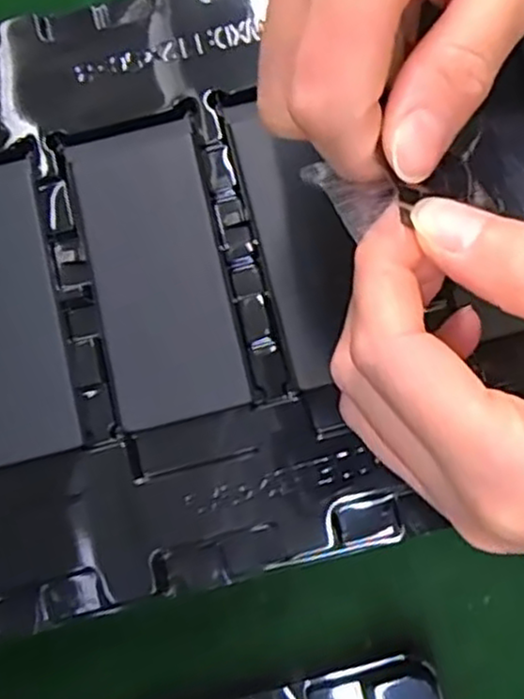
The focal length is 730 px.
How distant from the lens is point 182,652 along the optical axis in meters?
0.298

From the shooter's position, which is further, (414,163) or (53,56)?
(53,56)

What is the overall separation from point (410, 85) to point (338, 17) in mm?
24

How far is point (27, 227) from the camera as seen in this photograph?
272mm

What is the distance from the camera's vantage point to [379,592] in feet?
0.991

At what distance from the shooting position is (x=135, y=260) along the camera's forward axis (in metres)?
0.269

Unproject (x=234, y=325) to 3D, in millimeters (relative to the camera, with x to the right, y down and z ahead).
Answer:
(-10, -9, 262)

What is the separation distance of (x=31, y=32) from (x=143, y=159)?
0.211 feet

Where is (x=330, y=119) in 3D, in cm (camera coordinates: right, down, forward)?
(1.5, -5.1, 15.7)

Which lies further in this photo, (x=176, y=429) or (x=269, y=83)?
(x=176, y=429)

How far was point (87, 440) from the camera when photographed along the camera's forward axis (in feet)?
0.854

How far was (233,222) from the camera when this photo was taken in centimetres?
26.9

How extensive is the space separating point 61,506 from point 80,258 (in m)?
0.089

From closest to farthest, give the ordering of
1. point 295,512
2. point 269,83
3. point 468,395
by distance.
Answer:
1. point 468,395
2. point 269,83
3. point 295,512

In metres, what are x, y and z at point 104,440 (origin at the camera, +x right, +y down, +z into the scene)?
(-0.055, 0.031, 0.259)

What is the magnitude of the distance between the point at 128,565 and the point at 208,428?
2.02 inches

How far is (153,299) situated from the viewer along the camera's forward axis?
10.49 inches

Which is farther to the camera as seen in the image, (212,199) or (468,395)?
(212,199)

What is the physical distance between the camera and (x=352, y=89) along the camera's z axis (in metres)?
0.153

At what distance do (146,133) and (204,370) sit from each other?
92 mm

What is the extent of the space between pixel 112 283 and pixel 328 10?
14.5cm

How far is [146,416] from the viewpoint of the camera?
0.260 meters

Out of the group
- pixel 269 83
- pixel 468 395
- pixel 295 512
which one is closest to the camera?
pixel 468 395
